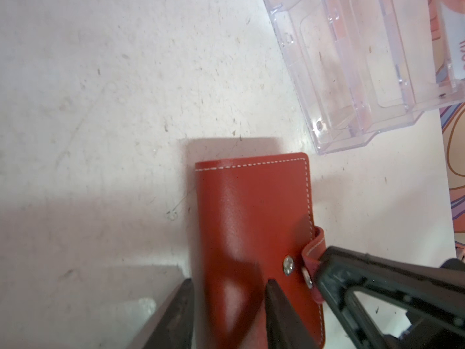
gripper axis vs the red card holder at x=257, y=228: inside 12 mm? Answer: no
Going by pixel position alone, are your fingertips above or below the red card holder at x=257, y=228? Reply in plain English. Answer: In the picture, the fingertips are below the red card holder at x=257, y=228.
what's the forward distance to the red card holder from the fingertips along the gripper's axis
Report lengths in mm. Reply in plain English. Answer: 16 mm.
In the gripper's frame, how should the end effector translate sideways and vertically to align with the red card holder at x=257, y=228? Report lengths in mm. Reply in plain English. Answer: Shift 14 mm to the right and 20 mm up.
